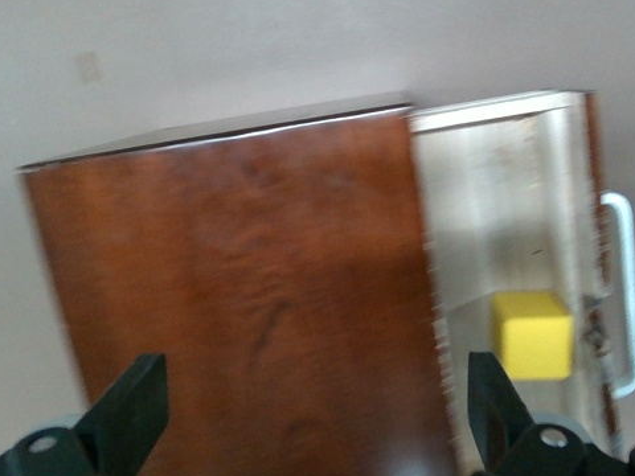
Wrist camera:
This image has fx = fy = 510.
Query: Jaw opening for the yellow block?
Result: About 2.2 inches.
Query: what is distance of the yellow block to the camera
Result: About 14.6 inches.
